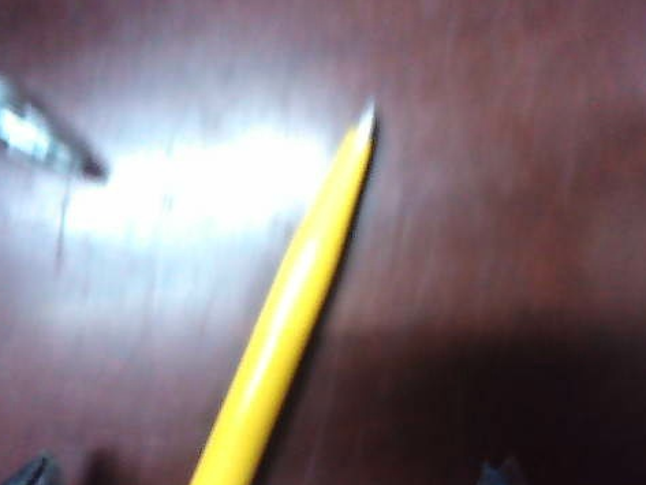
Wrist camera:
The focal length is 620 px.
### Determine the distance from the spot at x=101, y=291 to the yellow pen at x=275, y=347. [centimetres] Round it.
3 centimetres

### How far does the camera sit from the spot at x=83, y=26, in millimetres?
116 millimetres

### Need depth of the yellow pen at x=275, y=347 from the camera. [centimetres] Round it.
10 centimetres

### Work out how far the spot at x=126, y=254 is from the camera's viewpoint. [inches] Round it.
4 inches

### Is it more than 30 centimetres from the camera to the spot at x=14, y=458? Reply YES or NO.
NO

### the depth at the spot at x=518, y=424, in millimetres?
107 millimetres

